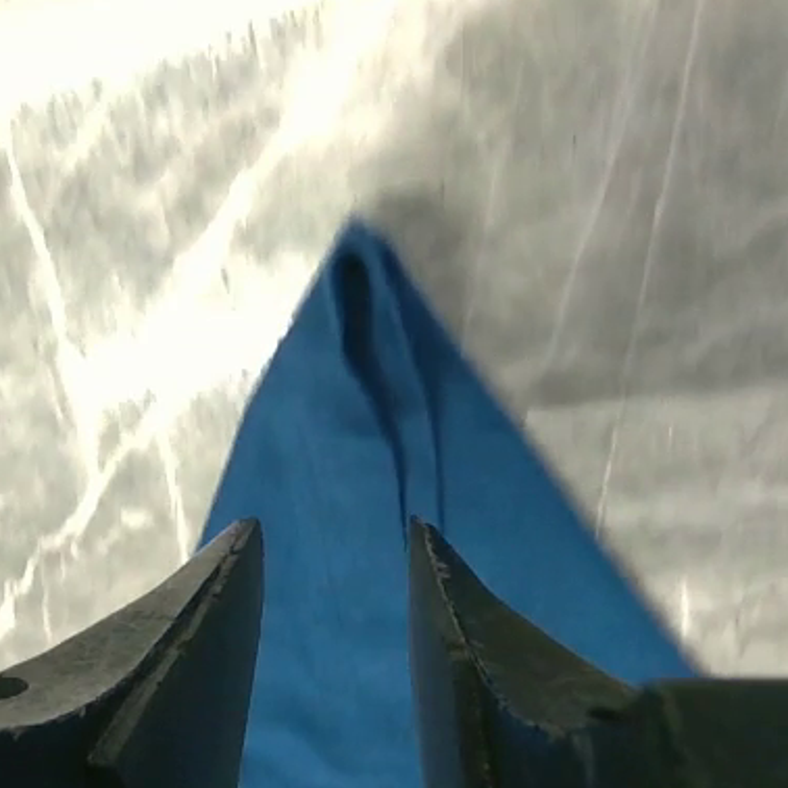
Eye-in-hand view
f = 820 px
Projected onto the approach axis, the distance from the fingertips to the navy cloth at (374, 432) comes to 31 millimeters.
